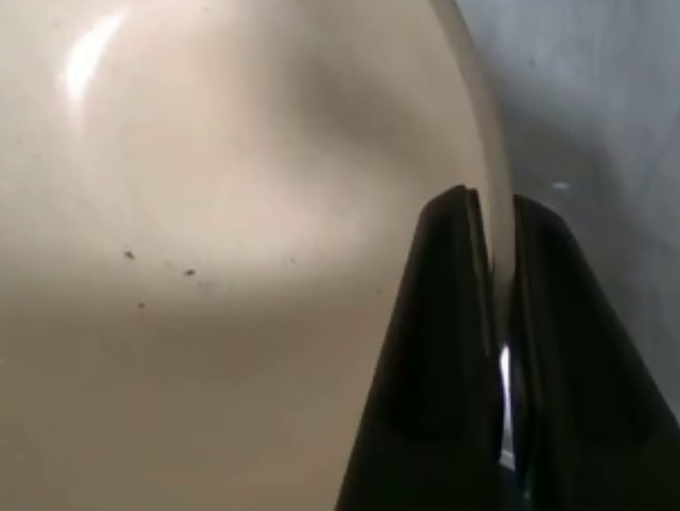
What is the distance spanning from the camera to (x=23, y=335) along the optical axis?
0.185 meters

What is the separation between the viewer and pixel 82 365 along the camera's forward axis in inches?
7.25

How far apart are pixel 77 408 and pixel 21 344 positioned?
0.021 metres

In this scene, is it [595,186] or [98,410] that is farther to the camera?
[595,186]

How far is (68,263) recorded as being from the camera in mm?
190

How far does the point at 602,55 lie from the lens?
0.603 m

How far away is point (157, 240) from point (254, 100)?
43mm

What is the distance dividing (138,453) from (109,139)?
0.075m

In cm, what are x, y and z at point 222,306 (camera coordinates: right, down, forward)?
(-2.7, 1.2, 18.3)

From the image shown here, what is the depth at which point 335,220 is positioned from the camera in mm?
168

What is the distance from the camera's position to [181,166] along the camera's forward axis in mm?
183

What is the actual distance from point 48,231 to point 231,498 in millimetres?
80

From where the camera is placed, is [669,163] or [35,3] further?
[669,163]

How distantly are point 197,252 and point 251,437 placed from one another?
47 millimetres

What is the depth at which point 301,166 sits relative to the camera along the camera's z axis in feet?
0.558

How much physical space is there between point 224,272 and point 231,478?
0.157 ft

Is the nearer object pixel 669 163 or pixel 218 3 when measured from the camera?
pixel 218 3

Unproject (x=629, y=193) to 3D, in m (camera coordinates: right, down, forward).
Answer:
(0.251, -0.054, 0.610)

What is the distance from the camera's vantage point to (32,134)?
0.187 meters

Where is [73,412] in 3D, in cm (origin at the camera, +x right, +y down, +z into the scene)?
(-6.0, 3.6, 17.8)

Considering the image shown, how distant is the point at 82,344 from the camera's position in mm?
186
